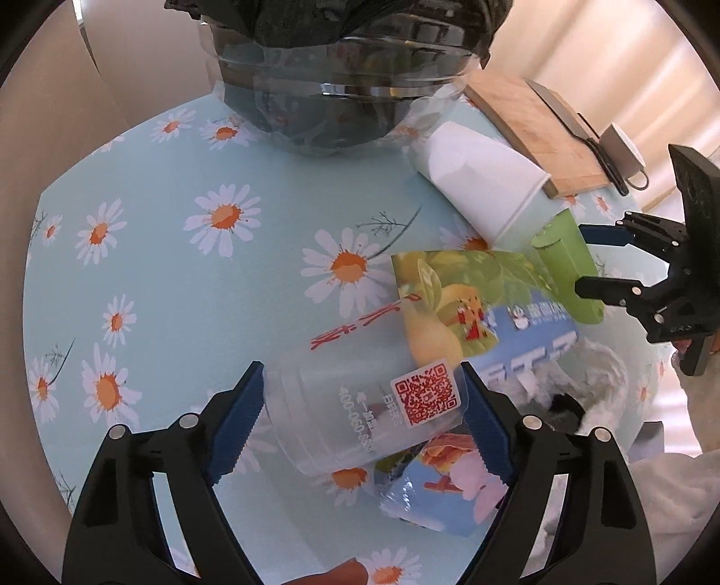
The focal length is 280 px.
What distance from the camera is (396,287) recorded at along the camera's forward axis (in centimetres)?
18.3

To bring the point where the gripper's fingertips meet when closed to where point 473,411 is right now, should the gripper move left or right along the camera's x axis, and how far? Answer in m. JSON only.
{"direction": "right", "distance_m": 0.042}

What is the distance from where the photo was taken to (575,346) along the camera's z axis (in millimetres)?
136

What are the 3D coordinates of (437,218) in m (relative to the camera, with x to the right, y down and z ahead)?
(0.061, -0.058, 0.207)

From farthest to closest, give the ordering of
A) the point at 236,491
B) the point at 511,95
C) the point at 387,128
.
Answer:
the point at 511,95, the point at 387,128, the point at 236,491

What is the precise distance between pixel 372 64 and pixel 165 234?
0.181 metres

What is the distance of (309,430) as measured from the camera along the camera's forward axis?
89mm

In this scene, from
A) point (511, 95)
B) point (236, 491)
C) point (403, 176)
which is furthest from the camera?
point (511, 95)

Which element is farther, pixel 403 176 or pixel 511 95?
pixel 511 95

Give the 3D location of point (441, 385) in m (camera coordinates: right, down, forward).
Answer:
(0.029, 0.033, 0.092)

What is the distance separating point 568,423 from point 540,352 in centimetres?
6.5

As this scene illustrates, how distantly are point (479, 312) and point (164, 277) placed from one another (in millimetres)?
205

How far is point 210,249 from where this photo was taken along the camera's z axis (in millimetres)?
170

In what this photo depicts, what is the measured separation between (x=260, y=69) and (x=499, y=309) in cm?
19.7

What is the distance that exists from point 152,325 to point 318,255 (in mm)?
126

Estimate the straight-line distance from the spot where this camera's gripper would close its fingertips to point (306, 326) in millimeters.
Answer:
49

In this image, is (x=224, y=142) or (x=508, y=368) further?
(x=224, y=142)

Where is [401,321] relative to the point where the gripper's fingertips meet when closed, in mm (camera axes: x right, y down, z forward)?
(17, -24, -24)

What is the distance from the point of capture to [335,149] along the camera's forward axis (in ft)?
0.655

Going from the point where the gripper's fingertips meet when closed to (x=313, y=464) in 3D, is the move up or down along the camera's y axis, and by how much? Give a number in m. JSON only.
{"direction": "down", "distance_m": 0.032}

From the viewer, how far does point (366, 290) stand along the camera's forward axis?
0.179 metres

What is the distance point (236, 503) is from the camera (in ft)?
0.404

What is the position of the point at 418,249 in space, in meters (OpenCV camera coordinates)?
(0.043, -0.031, 0.195)

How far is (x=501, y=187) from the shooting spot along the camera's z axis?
0.522 ft

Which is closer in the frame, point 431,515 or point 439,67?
point 431,515

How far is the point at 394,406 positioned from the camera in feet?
0.295

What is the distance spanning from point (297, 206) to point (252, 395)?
0.141m
